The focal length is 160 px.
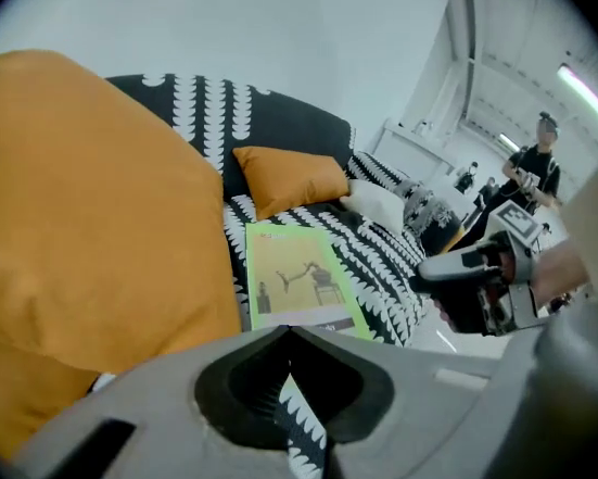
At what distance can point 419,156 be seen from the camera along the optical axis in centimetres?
84.5

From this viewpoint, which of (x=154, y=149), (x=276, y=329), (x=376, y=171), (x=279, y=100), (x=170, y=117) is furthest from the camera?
(x=376, y=171)

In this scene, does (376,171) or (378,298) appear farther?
(376,171)

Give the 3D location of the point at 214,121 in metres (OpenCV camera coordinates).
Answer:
(-0.186, -0.271, 0.299)

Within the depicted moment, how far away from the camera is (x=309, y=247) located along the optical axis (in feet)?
0.958

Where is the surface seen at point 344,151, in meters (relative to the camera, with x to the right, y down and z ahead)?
(0.205, -0.392, 0.677)

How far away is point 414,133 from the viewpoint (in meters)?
0.892

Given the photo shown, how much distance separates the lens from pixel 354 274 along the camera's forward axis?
12.54 inches

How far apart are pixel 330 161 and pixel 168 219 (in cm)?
51.2

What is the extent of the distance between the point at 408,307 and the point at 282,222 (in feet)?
1.159

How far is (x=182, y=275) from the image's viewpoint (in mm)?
121

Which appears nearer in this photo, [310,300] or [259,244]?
[310,300]

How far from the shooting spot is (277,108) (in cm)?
39.1

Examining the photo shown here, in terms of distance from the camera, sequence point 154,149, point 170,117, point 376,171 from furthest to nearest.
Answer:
1. point 376,171
2. point 170,117
3. point 154,149

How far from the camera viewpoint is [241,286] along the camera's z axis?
23.1 cm

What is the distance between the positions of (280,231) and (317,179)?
21.9cm

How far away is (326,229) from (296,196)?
0.369 ft

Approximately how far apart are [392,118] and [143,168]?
1.359 m

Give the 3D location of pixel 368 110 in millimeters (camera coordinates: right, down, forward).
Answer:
(377, -693, 724)

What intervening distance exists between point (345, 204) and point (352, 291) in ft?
1.148

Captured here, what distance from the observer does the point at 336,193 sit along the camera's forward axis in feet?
1.691

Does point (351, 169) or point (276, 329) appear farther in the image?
point (351, 169)

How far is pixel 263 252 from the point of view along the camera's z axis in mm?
252
